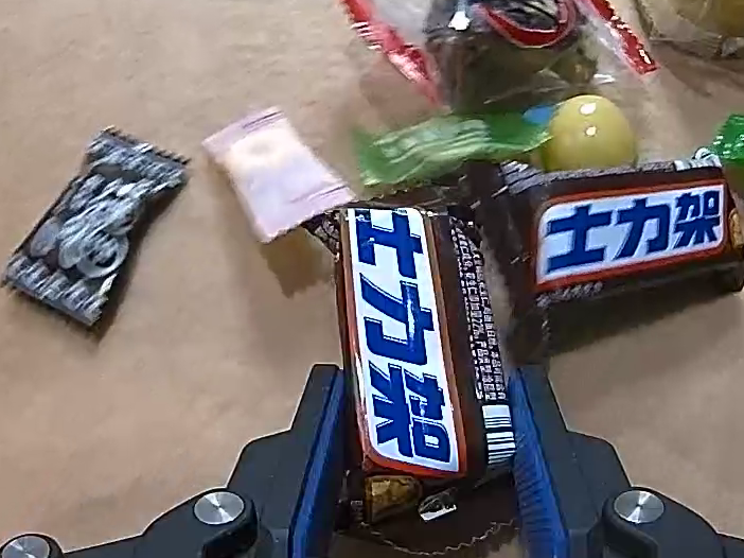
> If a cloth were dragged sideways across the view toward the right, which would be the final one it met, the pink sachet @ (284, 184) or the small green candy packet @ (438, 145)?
the small green candy packet
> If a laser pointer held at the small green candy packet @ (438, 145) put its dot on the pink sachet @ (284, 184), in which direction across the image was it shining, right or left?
left
